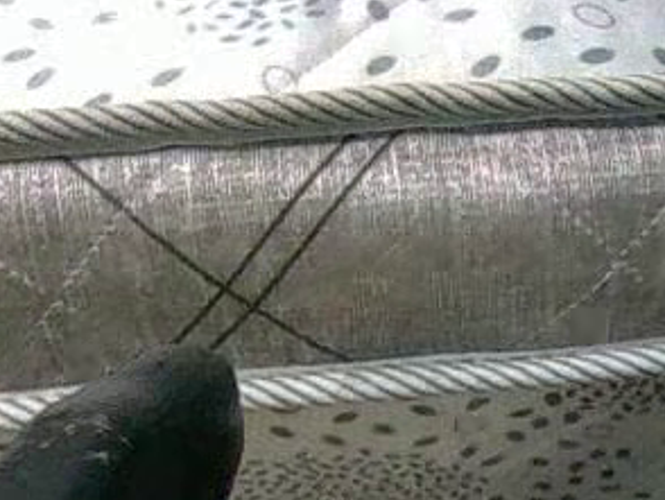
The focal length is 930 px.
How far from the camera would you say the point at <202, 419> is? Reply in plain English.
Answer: The point at <202, 419> has a depth from the camera of 9.1 cm.
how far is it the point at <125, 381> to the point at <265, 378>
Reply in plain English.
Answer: Measured in 3D, the distance from the point at <125, 381> to the point at <265, 378> is 15.1 cm.
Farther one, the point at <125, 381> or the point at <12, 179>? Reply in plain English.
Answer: Of the point at <125, 381> and the point at <12, 179>, the more remote from the camera is the point at <12, 179>.
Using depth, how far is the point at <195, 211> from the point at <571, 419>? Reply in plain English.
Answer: A string stretched from the point at <195, 211> to the point at <571, 419> would measure 11.9 cm.
